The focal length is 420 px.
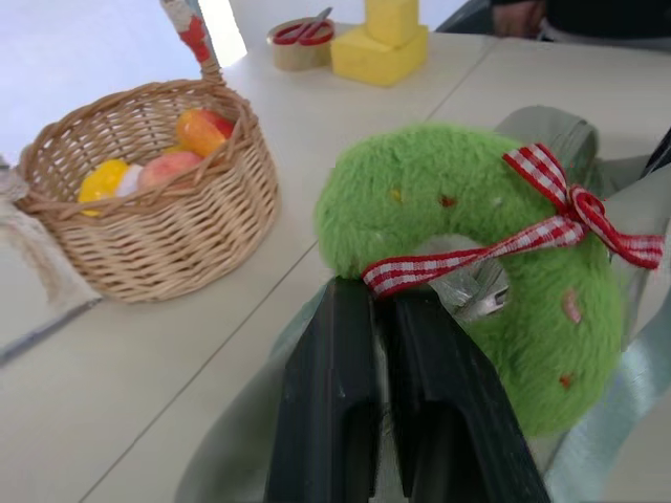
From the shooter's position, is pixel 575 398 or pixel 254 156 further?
pixel 254 156

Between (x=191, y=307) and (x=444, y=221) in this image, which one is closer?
(x=444, y=221)

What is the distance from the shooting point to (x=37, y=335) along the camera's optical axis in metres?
0.333

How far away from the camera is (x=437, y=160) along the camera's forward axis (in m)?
0.085

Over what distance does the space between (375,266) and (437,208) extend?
1.8 cm

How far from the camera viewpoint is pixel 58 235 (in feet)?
0.946

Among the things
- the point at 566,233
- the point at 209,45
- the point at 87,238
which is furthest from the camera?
the point at 209,45

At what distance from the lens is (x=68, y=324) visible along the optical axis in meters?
0.337

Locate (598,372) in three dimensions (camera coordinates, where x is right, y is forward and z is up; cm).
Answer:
(5.0, 7.9, -2.3)

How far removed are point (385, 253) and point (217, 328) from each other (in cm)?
25.5

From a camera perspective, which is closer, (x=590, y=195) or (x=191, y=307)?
(x=590, y=195)

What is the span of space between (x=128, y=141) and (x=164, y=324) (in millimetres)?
207

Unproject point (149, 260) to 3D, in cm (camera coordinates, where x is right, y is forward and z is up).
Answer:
(-13.7, 30.5, -0.6)

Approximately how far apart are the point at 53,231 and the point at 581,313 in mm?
320

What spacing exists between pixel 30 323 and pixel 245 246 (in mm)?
189

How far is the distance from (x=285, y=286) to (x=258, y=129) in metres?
0.135

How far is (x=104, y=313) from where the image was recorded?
339 millimetres

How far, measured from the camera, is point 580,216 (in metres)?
0.079

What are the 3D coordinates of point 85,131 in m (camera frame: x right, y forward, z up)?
(-0.234, 0.385, 0.113)

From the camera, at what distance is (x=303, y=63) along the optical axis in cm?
61.1

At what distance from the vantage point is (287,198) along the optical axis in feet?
1.351

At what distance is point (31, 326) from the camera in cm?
34.1

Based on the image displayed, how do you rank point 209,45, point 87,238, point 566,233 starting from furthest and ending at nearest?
1. point 209,45
2. point 87,238
3. point 566,233
